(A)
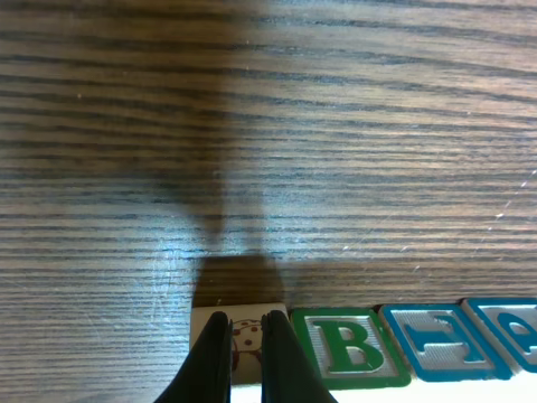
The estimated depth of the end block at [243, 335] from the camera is 10.3 centimeters.
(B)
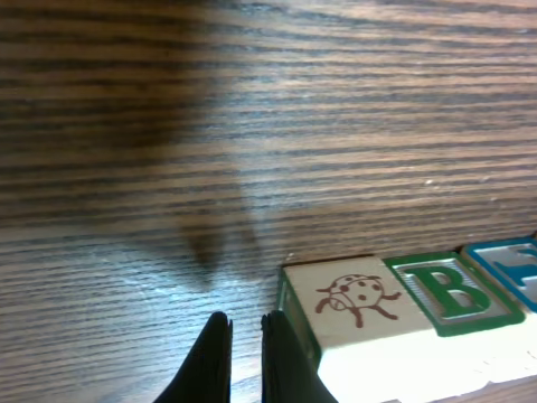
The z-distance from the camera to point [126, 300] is 9.6 centimeters.
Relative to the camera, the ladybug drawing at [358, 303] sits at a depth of 9.6 centimeters.
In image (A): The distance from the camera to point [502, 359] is 11.2 centimeters.
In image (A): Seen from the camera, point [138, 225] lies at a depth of 9.9 centimeters.
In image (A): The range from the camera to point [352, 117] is 9.2 centimeters.
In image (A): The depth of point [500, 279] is 12.8 centimeters.
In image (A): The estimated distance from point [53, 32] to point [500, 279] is 14.9 centimeters.
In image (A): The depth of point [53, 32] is 7.3 centimeters.
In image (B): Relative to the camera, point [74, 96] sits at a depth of 6.6 centimeters.
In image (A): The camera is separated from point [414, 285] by 12.4 centimeters.
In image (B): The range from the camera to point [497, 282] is 11.0 centimeters.
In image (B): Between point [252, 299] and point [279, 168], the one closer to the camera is point [279, 168].
